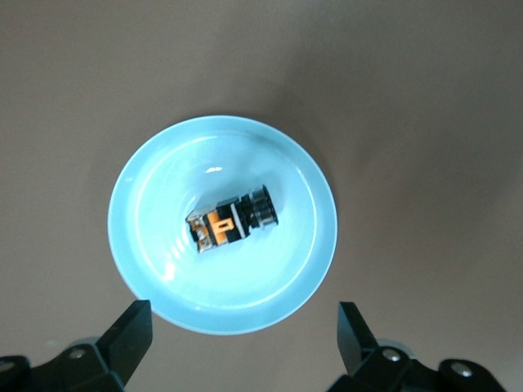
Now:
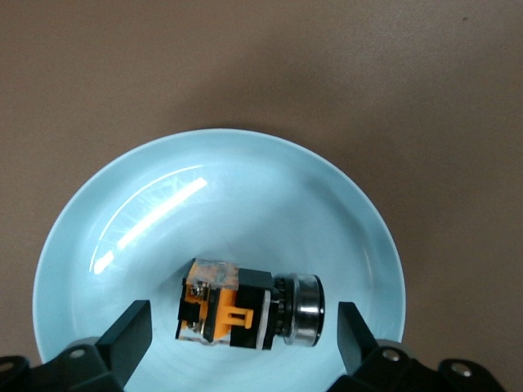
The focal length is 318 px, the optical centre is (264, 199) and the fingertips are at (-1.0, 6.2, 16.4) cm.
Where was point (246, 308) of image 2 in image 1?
[225, 218]
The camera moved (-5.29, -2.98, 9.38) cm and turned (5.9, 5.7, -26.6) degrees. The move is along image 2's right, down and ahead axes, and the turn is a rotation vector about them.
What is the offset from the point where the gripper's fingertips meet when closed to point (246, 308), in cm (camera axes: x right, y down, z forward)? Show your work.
Match in image 1: (225, 218)
Lens distortion: small
Without the rotation = (225, 218) rotated by (-5.9, -5.7, 26.6) degrees = (181, 223)
Shift in y = 223 - 308 = -85 px
Pixels from centre = 223 - 199 = 24 px
Depth = (focal length * move down - pixels from centre * move ahead) / shift = (318 * (-2.98) - 24 * 9.38) / (-85) = (-947.64 - 225.12) / (-85) = -1172.76 / (-85) = 13.8 cm
Right of the camera = (x - centre x) * depth / focal length = (246 - 264) * 13.8 / 318 = -0.8 cm
Down from the camera = (y - centre y) * depth / focal length = (308 - 199) * 13.8 / 318 = 4.7 cm
Offset = (right, down, depth) - fingertips = (-0.8, 4.7, 13.8) - (-1.0, 6.2, 16.4) = (0.2, -1.5, -2.6) cm
Between the fingers? maybe
